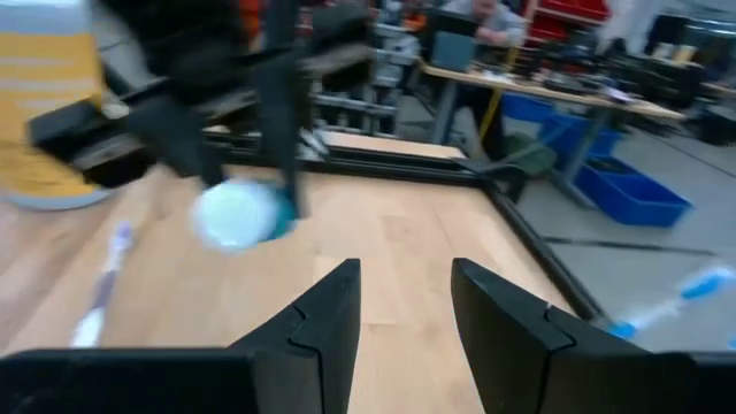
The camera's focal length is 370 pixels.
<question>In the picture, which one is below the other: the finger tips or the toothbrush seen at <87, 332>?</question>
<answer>the toothbrush seen at <87, 332></answer>
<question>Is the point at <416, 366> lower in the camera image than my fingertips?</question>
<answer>yes</answer>
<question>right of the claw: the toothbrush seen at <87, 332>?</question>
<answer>no</answer>
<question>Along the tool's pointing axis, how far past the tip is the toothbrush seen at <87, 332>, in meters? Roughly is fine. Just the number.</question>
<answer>0.14</answer>
